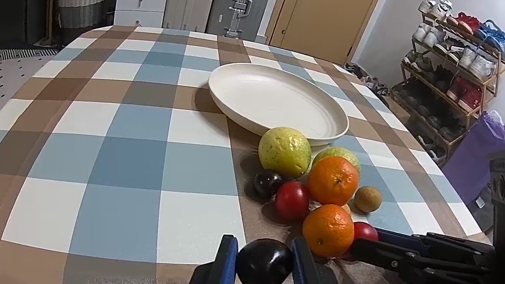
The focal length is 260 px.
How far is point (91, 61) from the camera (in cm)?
32.8
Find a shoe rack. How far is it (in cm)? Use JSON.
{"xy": [454, 80], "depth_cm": 120.0}
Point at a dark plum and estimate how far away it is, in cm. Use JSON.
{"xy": [265, 266], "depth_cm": 11.0}
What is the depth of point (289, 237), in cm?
21.0
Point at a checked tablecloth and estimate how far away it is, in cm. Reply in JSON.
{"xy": [102, 164], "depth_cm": 20.1}
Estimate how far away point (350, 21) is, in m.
2.178
